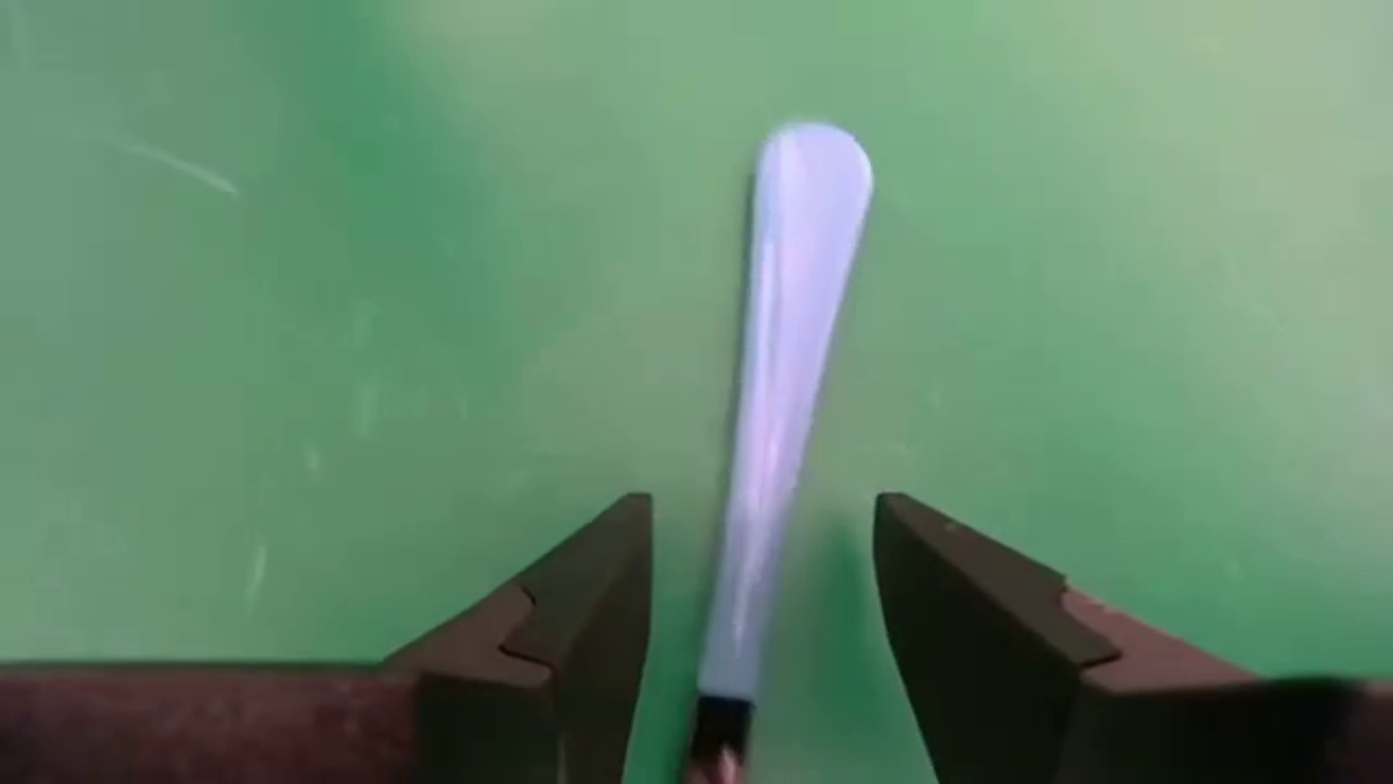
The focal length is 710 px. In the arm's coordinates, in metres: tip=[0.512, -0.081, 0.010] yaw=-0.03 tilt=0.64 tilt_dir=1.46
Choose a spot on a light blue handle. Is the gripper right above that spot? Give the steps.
Light blue handle: pixel (778, 393)
Spot straight below the gripper: (759, 521)
Error right in the image: about 0.004 m
Error up in the image: about 0.022 m
Image right, in the arm's axes = (cos(yaw), sin(yaw)) = (cos(-0.03), sin(-0.03)) = (1.000, -0.030)
Image up, in the arm's axes = (-sin(yaw), cos(yaw)) = (0.030, 1.000)
Move = error right * image right + error up * image up = 0.004 * (1.000, -0.030) + 0.022 * (0.030, 1.000) = (0.005, 0.022) m
New position = tip + move = (0.512, -0.081) + (0.005, 0.022) = (0.517, -0.059) m
Distance to move = sqrt(0.005^2 + 0.022^2) = 0.023 m
Lined up (within 0.02 m)? 0.023 >= 0.02, so no
